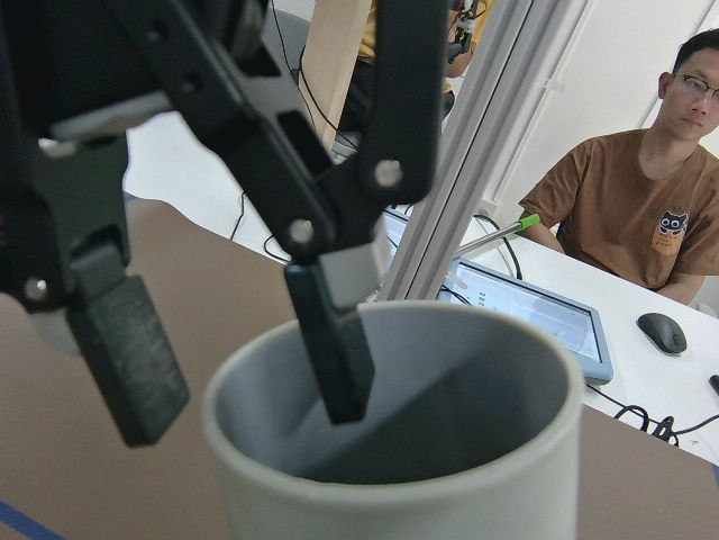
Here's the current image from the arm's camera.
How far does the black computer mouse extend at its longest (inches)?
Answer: approx. 3.7 inches
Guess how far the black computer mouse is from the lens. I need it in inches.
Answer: approx. 40.2 inches
